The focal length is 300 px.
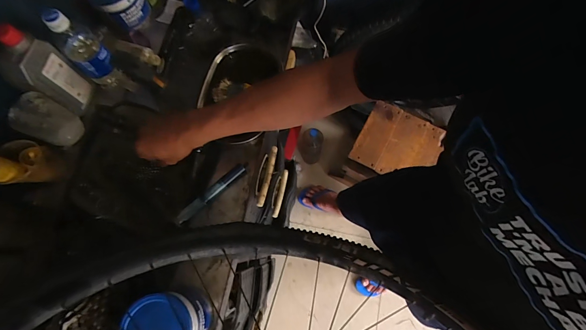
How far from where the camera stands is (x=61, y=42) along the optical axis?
0.529m

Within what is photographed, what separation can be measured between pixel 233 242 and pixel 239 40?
40.2 cm

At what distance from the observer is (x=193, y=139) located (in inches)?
18.80

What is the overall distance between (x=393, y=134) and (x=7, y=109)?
98.5 centimetres

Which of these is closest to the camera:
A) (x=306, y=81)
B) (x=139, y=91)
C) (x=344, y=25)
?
(x=306, y=81)

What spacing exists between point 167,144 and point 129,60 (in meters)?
0.168

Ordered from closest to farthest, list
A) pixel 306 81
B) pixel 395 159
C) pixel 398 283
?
pixel 306 81, pixel 398 283, pixel 395 159

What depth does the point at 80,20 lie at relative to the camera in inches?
24.56

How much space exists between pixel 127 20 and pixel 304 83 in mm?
481

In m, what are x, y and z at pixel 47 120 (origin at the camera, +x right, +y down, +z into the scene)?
(-0.452, -0.082, 0.572)

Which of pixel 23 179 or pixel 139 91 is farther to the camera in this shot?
pixel 139 91

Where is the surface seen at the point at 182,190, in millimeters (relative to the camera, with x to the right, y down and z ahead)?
(-203, 48, 564)

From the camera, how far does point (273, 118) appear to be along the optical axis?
18.15 inches

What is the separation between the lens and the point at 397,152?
104.5 cm

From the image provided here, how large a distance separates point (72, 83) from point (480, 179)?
0.675 metres

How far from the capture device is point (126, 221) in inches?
22.46

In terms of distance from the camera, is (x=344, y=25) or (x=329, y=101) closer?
(x=329, y=101)

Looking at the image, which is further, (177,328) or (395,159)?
(395,159)

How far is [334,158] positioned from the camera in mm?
1420

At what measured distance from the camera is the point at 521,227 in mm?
235

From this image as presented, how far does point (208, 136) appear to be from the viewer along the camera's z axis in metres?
0.477

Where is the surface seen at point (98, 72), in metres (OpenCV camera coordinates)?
(-0.373, -0.178, 0.592)

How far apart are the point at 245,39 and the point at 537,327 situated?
2.140 feet
